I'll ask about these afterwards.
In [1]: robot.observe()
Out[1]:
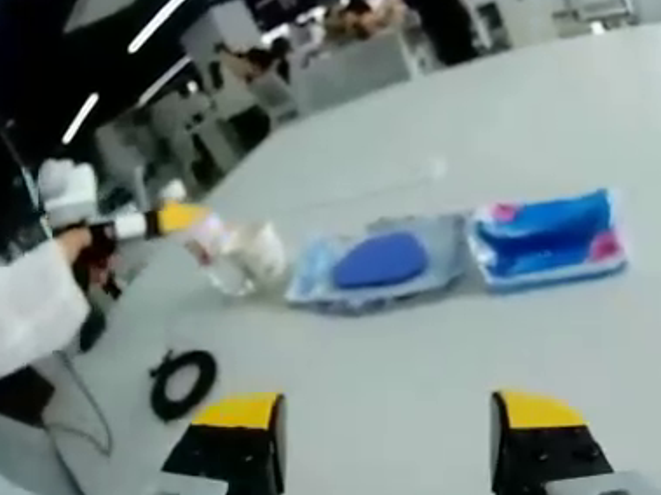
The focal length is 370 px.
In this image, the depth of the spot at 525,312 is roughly 25.6 cm.
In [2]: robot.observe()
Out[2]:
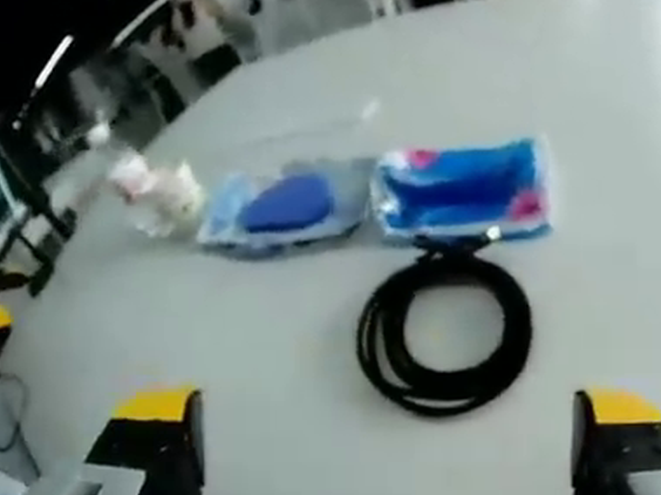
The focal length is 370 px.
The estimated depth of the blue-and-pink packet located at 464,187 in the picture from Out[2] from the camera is 26.4 cm.
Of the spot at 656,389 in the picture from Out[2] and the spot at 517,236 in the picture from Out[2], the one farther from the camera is the spot at 517,236 in the picture from Out[2].
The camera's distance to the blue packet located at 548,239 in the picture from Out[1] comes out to 27.6 cm.
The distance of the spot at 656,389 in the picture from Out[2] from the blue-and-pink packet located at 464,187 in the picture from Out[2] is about 19.7 cm.
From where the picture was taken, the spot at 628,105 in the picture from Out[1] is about 36.9 cm away.
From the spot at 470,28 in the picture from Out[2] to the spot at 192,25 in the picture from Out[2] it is 327.8 cm.
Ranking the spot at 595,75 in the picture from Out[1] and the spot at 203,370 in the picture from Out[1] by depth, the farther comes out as the spot at 595,75 in the picture from Out[1].
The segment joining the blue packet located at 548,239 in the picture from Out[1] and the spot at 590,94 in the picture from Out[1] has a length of 36.2 cm.
